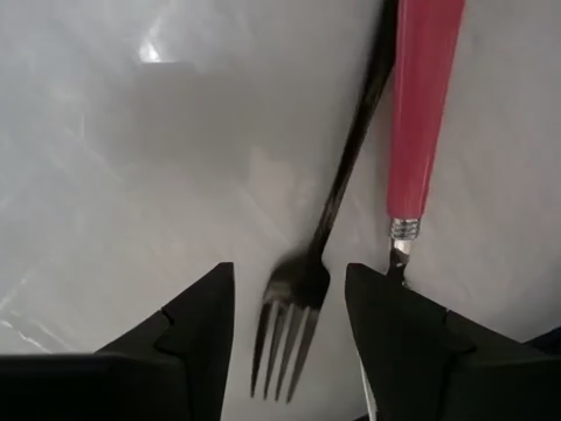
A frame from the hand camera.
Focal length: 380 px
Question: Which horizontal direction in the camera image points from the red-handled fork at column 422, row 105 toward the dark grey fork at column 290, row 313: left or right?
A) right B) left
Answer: B) left

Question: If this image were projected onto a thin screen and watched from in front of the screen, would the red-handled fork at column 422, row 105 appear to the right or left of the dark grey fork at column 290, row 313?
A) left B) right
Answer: B) right

